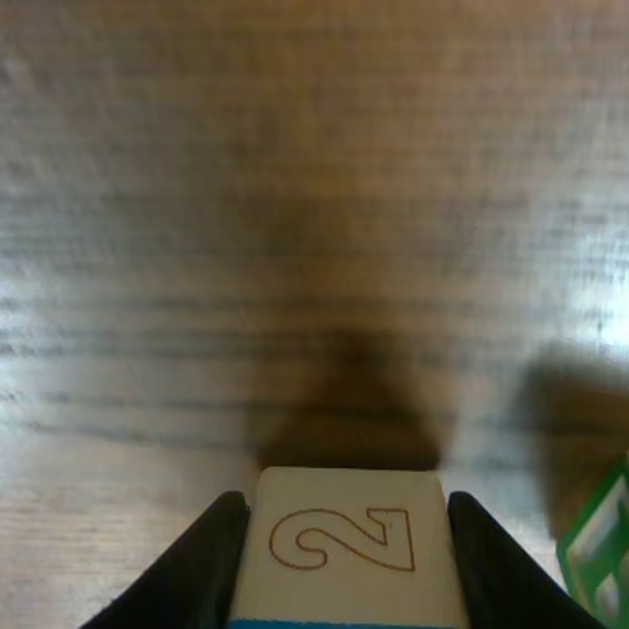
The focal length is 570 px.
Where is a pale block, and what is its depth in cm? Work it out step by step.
Location: (350, 565)
Edges: (244, 548), (451, 547)
Size in the image = √((451 - 244)² + (548 - 547)²) = 207 px
Physical size ≈ 2.9 cm
Depth = focal length · physical size / size in the image = 570 · 2.9 / 207 = 8.0 cm
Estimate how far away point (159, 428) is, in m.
0.095
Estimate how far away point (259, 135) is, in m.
0.068
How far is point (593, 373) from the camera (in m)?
0.087
